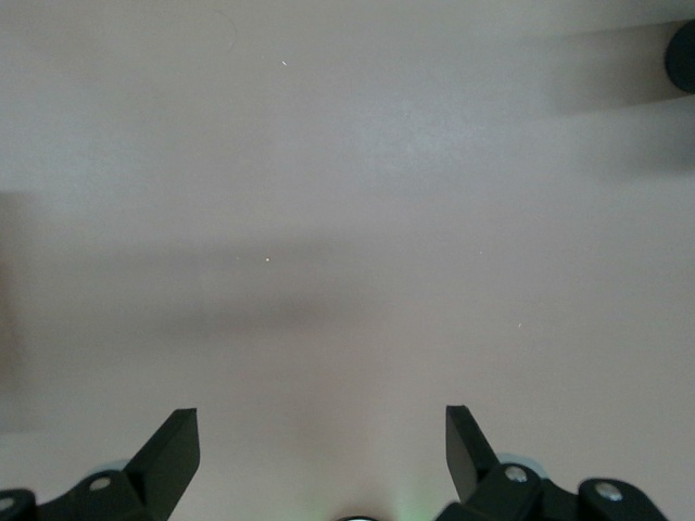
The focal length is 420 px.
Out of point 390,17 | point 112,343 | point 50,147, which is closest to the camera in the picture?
point 390,17

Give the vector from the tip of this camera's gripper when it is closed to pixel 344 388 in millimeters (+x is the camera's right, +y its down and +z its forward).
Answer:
(2, 139, 501)

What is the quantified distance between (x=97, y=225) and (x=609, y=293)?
77.3 cm

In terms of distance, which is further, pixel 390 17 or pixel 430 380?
pixel 430 380

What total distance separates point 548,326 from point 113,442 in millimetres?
731

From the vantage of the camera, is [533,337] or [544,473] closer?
[533,337]

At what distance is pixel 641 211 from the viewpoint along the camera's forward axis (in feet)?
1.958

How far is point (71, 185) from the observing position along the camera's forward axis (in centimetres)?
61.4

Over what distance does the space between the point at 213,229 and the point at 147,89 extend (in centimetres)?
21.4

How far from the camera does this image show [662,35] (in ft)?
1.806

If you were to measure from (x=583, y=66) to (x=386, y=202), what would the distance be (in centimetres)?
32.1

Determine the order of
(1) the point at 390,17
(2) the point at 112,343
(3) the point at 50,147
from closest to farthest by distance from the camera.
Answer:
(1) the point at 390,17 < (3) the point at 50,147 < (2) the point at 112,343

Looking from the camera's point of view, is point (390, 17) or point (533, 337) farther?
point (533, 337)

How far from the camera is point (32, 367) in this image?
0.675 metres

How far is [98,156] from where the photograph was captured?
1.984ft

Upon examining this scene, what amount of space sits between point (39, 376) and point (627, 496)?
82.6 cm

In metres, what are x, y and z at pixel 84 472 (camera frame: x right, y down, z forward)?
(-0.455, 0.360, 0.711)

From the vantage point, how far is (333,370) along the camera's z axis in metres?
0.660

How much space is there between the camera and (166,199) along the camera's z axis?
2.015 feet

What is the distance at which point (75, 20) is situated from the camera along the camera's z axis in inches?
22.37

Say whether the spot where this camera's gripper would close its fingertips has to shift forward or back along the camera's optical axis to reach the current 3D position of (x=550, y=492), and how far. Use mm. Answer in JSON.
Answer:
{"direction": "back", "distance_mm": 62}

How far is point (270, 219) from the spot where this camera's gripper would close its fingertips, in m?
0.480

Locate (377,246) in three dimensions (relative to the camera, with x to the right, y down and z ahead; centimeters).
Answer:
(4.0, -2.2, 61.9)

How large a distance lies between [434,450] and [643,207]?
0.485 metres

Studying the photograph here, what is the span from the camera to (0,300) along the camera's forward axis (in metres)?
0.653

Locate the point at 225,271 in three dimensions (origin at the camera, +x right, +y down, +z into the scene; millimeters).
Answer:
(-188, 15, 633)

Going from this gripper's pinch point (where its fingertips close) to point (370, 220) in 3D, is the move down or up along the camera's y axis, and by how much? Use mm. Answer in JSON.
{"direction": "up", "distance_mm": 120}
